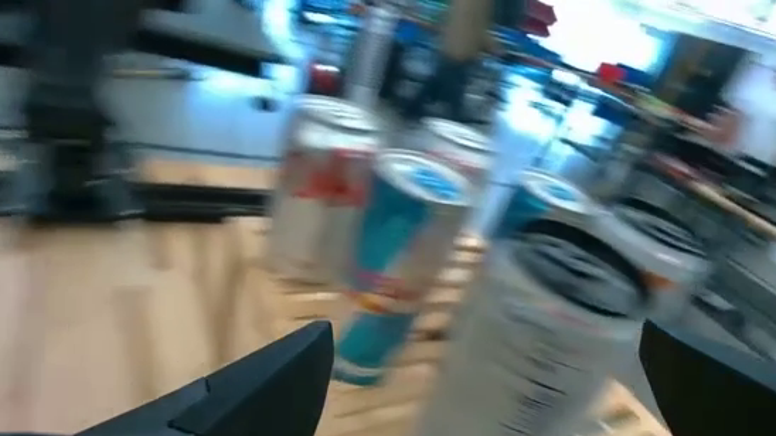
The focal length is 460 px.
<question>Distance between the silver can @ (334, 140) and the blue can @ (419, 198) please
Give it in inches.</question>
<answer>~3.9 in</answer>
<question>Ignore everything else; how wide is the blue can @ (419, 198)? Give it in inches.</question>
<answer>~1.6 in</answer>
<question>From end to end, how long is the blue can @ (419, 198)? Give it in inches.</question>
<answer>~5.4 in</answer>
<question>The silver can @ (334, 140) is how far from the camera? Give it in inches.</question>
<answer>~11.1 in</answer>
